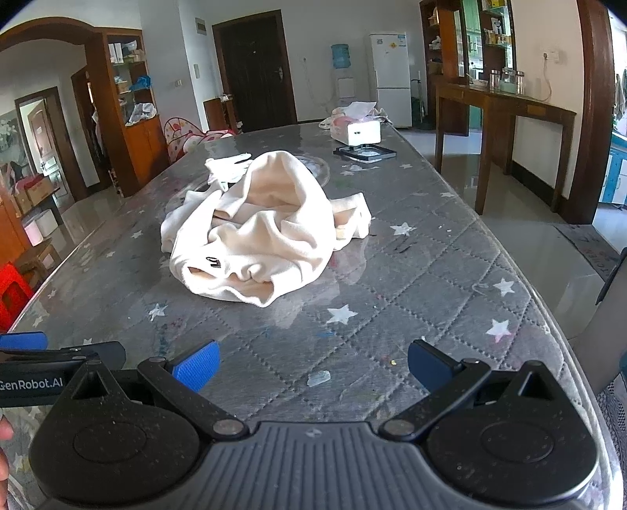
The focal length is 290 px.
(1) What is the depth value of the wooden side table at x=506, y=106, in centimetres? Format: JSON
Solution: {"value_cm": 118.2}
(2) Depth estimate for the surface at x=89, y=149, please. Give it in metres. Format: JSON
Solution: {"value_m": 3.233}
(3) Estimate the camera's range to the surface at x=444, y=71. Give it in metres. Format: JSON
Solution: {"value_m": 2.983}
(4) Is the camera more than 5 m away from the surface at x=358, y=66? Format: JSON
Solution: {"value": false}
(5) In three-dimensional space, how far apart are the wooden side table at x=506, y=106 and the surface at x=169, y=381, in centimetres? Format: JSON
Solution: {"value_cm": 185.7}
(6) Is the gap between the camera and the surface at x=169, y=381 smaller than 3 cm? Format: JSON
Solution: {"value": false}
